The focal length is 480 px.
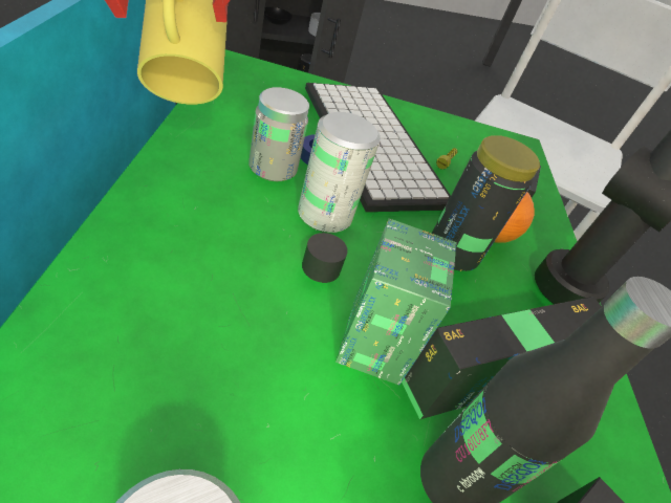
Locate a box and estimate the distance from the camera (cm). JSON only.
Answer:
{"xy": [484, 352], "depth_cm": 36.7}

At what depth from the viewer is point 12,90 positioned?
0.446 meters

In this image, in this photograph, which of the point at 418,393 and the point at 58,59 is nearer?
the point at 418,393

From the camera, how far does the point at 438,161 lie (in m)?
0.702

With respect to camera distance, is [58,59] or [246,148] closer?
[58,59]

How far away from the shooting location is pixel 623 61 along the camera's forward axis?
1381mm

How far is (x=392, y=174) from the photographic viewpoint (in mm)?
634

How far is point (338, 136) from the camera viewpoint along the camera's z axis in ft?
1.530

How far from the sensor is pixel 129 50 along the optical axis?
2.173ft

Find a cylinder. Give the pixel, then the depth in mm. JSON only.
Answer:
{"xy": [324, 257], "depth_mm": 475}

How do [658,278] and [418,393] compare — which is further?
[658,278]

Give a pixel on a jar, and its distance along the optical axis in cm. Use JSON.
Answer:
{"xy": [485, 198], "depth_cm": 47.8}

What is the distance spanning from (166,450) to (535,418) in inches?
9.93

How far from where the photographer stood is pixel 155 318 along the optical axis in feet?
1.372

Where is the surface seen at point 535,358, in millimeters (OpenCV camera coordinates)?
(114, 62, 273)

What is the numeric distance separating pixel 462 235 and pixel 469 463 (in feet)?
0.850

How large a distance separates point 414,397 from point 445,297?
0.364 feet

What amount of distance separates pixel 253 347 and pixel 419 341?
146 mm

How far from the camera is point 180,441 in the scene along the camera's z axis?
0.351 metres

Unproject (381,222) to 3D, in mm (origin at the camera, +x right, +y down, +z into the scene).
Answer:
(56, -35, 585)
